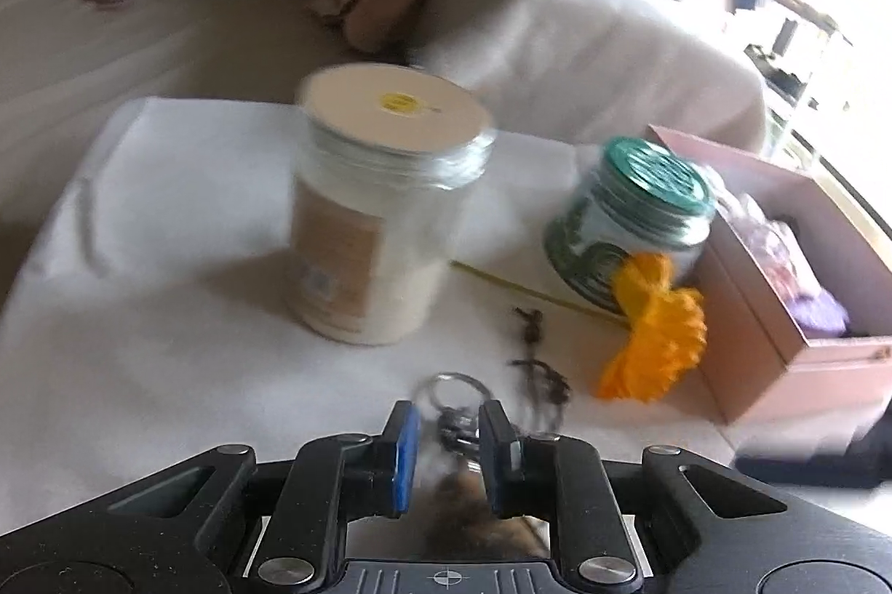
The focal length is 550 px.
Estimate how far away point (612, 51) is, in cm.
37.1
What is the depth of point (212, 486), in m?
0.079
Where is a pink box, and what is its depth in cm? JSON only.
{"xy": [808, 275], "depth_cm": 31.2}
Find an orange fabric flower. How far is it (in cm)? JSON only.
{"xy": [659, 333], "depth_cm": 23.7}
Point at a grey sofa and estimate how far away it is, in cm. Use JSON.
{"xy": [8, 78], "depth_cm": 43.2}
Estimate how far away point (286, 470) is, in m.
0.091
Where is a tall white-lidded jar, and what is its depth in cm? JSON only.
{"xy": [379, 209], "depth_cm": 19.2}
